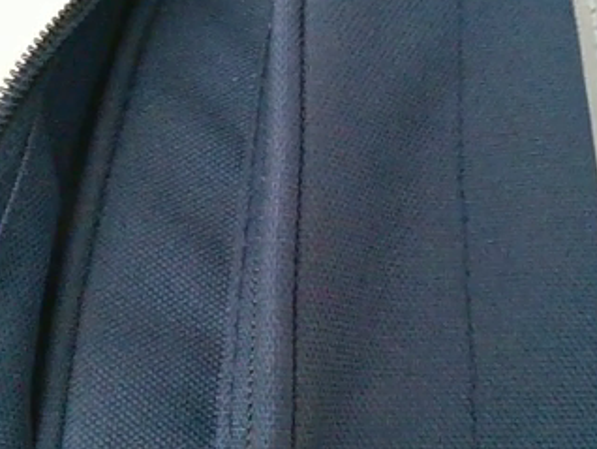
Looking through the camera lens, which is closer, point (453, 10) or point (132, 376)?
point (132, 376)

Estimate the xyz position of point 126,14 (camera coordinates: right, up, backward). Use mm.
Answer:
(-35, 42, -148)

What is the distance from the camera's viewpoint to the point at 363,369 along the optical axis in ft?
0.381

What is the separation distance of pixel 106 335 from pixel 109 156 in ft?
0.111

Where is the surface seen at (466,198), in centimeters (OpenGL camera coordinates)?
(3.0, 0.5, -13.3)

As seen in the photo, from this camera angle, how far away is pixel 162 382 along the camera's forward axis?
11.6cm

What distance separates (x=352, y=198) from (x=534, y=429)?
0.154 feet

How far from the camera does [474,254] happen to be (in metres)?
0.129

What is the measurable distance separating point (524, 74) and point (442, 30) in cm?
1.7

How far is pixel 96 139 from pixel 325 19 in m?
0.047

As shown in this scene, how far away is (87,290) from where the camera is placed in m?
0.126

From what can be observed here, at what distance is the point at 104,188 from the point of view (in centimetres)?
13.3

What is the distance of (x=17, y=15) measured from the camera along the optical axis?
1.760 feet

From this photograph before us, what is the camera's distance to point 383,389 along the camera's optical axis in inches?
4.61

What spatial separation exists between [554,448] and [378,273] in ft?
0.127

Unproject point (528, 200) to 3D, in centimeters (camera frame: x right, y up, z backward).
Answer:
(4.0, 0.4, -13.2)

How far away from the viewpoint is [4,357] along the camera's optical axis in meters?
0.116

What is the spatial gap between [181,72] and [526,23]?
0.066 metres

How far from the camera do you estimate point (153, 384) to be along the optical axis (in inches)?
4.58
